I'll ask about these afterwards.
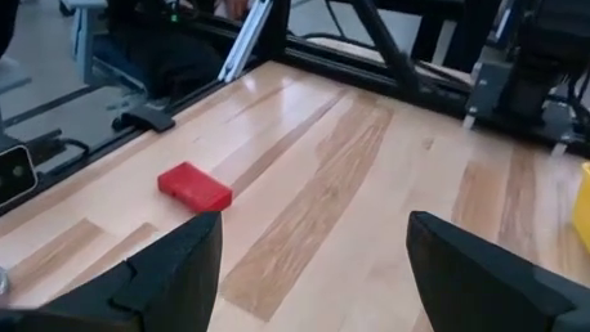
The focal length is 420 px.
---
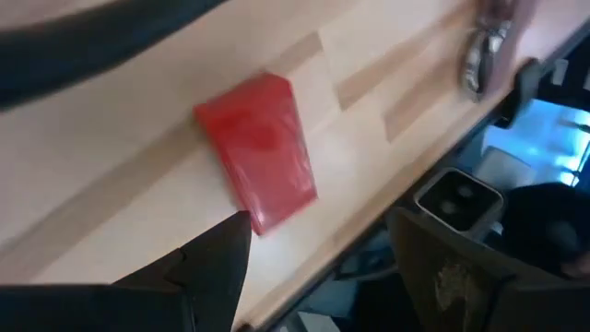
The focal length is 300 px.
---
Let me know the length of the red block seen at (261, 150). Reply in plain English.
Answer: I'd put the red block seen at (261, 150) at 0.063 m.
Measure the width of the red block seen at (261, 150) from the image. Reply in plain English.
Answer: Somewhere near 0.034 m.
